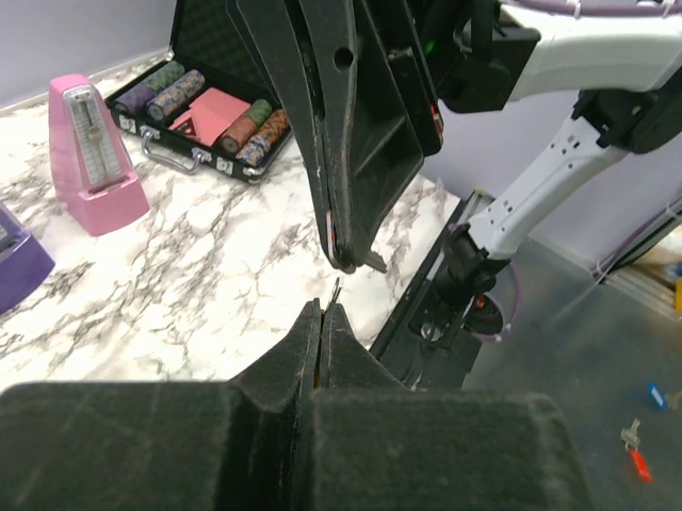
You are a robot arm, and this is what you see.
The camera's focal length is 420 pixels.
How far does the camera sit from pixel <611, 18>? approximately 32.3 centimetres
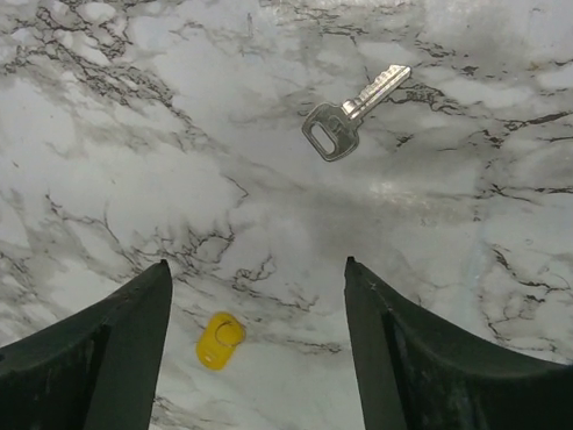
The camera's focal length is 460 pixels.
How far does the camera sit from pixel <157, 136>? approximately 24.6 centimetres
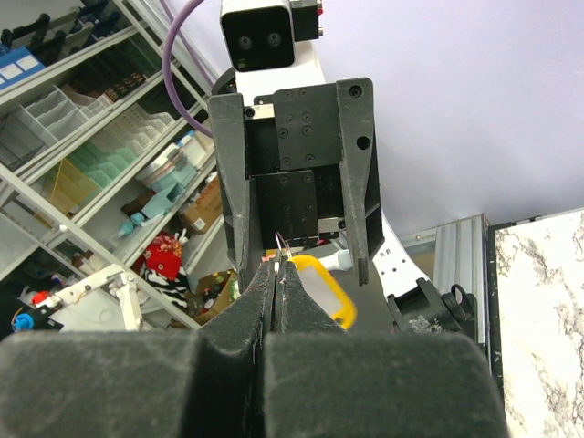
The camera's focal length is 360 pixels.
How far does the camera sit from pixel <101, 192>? approximately 190.6 centimetres
